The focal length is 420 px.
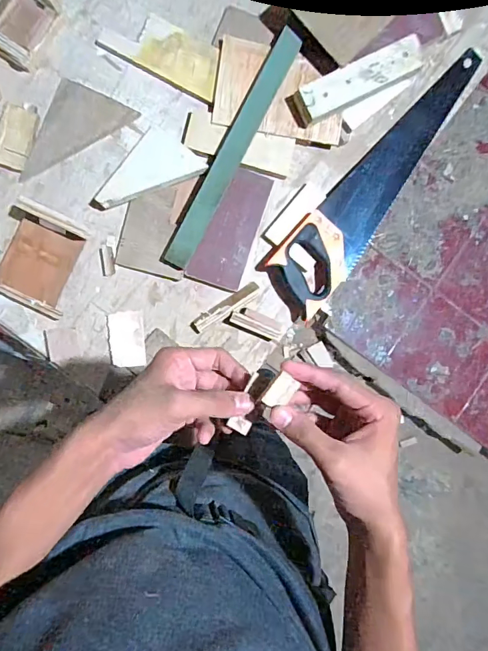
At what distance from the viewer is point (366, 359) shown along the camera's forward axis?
1332mm

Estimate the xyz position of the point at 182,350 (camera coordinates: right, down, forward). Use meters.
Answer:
(-0.055, 0.022, 0.370)

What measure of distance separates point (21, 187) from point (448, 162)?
1.253 meters

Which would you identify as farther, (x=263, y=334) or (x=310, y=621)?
(x=263, y=334)

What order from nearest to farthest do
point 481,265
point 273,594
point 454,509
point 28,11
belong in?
point 273,594, point 28,11, point 481,265, point 454,509

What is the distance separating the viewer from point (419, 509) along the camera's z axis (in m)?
1.452

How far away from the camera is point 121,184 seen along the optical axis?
2.191 feet

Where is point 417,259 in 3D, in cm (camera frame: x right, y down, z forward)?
(55.4, -21.2, 133.6)

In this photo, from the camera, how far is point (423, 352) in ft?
4.348

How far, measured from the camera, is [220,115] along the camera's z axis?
67.2 centimetres

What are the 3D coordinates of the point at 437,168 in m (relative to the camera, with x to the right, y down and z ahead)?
(0.620, -0.505, 1.340)

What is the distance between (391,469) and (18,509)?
0.275m

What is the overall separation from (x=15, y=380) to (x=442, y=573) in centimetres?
164.0

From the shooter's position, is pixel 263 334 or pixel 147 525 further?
pixel 263 334

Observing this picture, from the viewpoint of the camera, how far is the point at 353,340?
133.8 centimetres

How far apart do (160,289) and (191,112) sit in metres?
0.290

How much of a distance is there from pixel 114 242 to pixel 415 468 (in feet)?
4.133

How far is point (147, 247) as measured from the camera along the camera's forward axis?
0.680 meters

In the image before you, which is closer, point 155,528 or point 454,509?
point 155,528

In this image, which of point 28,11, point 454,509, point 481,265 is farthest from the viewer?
point 454,509

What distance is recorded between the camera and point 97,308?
68.4 cm

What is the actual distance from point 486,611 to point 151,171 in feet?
6.090

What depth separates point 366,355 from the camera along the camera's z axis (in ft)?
4.364
